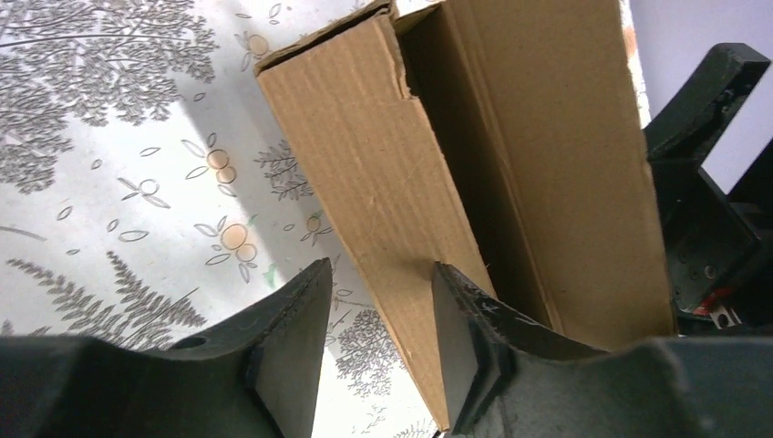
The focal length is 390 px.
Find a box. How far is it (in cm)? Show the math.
Location: (479, 64)
Edge pixels: (342, 243), (637, 120)
Size in pixels = √((637 - 342)² + (243 - 120)²) = 320 px
True size ≈ 10.1 cm
Depth = focal length × true size / size in pixels = 390 × 10.1 / 320 = 12.3 cm
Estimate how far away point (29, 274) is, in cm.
13.9
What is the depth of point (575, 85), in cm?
11.6
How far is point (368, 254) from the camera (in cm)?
14.3
